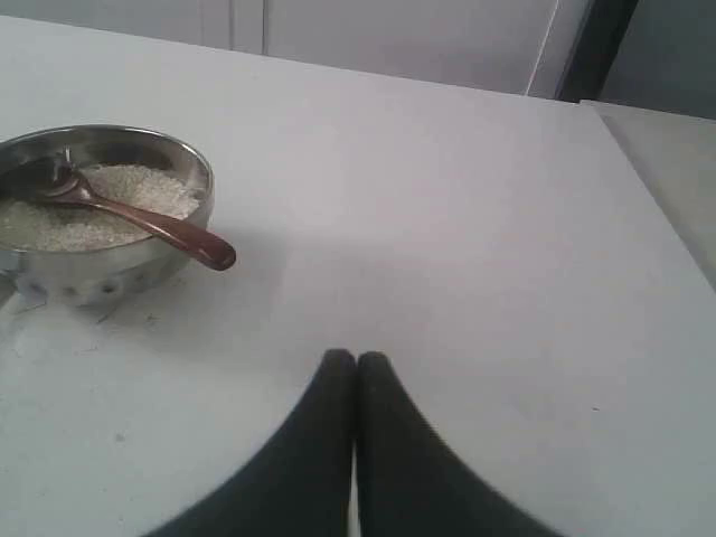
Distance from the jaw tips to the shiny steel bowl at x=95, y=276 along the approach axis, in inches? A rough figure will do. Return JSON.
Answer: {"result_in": 7}
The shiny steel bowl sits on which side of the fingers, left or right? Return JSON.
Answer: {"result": "left"}
